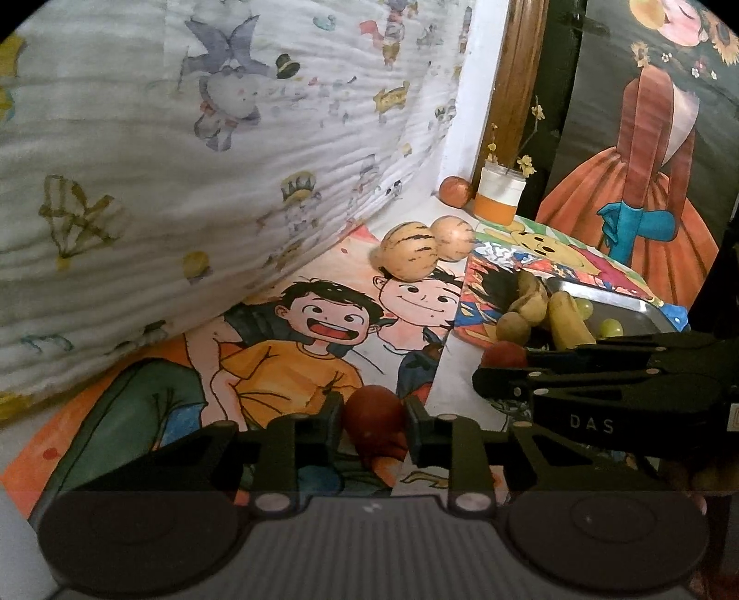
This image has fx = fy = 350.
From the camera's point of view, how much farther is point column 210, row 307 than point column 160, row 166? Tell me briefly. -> Around 0.072 m deeper.
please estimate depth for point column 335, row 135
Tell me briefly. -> Looks like 0.200 m.
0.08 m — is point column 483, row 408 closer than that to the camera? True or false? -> false
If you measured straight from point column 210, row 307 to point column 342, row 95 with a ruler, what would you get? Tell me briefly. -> Close to 0.153 m.
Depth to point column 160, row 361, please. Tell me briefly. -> The depth is 0.156 m.
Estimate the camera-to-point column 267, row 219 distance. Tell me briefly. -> Roughly 0.172 m from the viewpoint.
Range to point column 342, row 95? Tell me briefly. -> Estimated at 0.184 m.
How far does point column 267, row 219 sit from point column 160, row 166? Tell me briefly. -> Around 0.074 m.
